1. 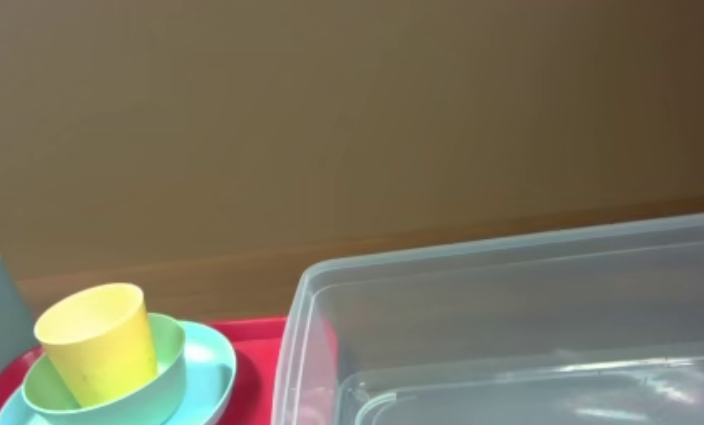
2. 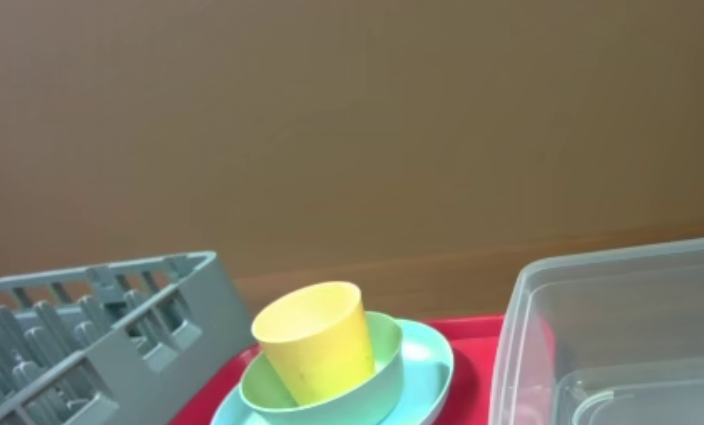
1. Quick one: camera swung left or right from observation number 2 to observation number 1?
right
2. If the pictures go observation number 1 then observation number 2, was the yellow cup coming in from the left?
yes
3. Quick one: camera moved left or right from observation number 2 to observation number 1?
right
